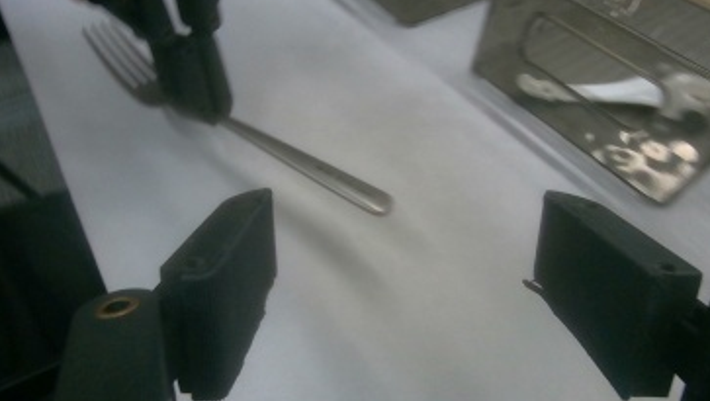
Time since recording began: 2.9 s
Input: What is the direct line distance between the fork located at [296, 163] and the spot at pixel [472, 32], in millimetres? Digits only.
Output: 184
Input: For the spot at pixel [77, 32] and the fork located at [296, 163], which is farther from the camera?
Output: spot at pixel [77, 32]
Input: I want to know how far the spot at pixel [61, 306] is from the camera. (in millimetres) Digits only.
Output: 227
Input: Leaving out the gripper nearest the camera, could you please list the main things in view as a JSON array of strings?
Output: ["fork", "white surface", "dark gripper-like part", "shiny metal object"]
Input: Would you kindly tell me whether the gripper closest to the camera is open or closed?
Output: It is open, with a wide gap between its jaws.
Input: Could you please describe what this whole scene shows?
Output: A fork lies at an angle over a white surface, with a dark gripper-like part at its neck near the top left. A shiny metal object with pale shapes showing on it is at the upper right, and two dark jaws reach in from the lower corners. The picture is somewhat blurry.
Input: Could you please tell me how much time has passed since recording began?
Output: 2.9 s
